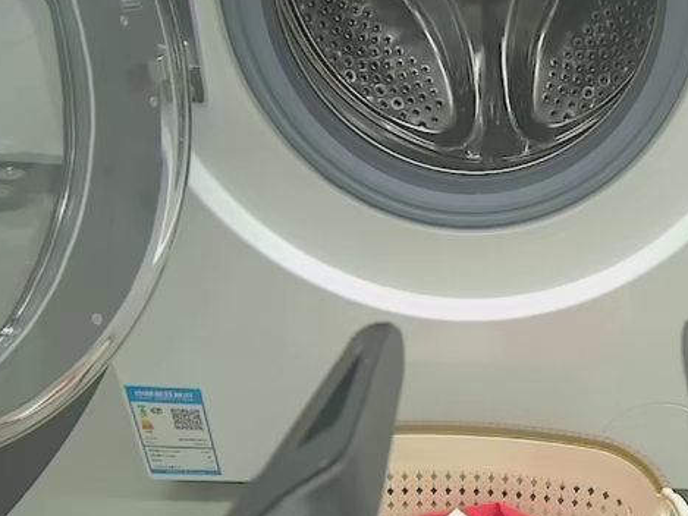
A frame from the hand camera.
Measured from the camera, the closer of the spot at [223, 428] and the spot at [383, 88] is the spot at [383, 88].
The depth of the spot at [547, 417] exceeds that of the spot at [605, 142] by 5.8 in.
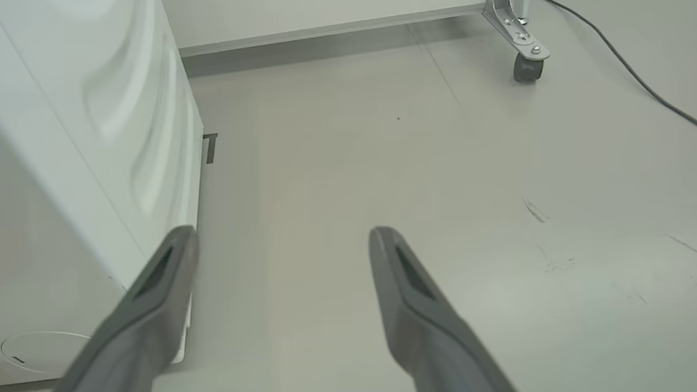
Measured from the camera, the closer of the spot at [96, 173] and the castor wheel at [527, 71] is the spot at [96, 173].
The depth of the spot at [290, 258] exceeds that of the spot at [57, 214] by 13.1 in.
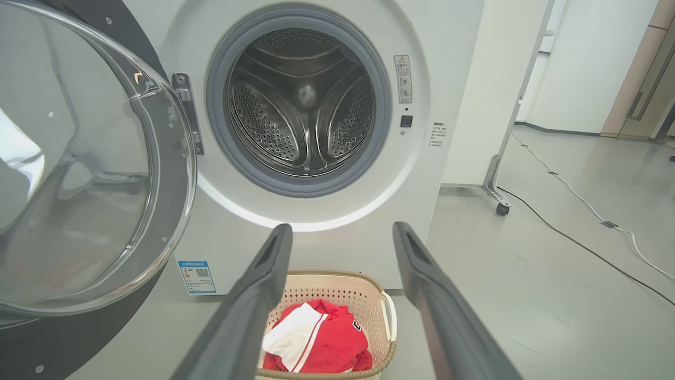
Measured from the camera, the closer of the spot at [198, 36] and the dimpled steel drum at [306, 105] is the spot at [198, 36].
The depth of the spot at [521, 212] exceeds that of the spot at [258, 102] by 25.9 in.
